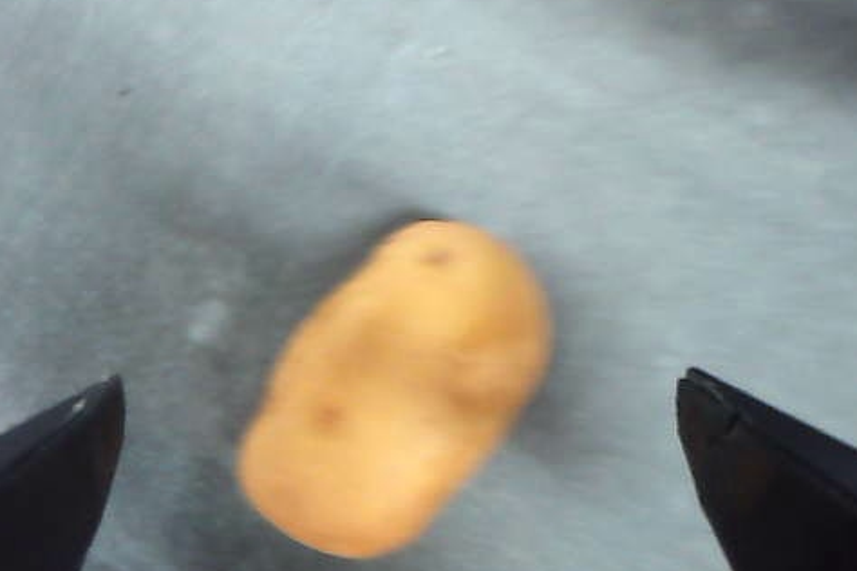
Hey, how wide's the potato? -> 59 millimeters.
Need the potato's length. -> 98 millimeters.
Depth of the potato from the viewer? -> 205 millimeters.
